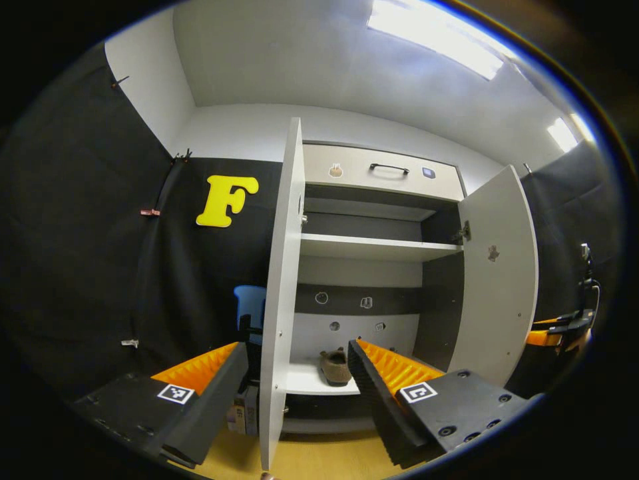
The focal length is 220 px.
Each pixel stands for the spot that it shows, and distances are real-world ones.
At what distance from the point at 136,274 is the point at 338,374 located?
927 mm

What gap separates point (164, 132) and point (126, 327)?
166.4 centimetres

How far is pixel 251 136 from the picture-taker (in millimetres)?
1509

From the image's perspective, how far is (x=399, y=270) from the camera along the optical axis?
0.752 metres

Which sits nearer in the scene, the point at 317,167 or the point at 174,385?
the point at 174,385

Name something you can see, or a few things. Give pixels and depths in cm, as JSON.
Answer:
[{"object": "brown shoe", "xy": [336, 367], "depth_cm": 53.2}]

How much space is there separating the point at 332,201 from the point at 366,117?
6.239 ft

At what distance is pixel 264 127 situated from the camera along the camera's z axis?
1.549 meters

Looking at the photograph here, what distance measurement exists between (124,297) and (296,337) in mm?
749

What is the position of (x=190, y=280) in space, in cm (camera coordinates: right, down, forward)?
(-55.1, 19.7, 77.6)

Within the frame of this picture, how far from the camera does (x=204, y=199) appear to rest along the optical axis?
91.9 centimetres

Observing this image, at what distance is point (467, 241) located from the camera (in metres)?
0.485

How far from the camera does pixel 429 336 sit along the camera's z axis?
23.55 inches

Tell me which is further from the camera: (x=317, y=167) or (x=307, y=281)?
(x=307, y=281)

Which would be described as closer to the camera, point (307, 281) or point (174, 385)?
point (174, 385)

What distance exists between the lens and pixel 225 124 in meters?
1.563

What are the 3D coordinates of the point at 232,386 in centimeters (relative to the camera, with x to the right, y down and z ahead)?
(-4.8, 9.8, 8.9)

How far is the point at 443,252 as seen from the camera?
557mm
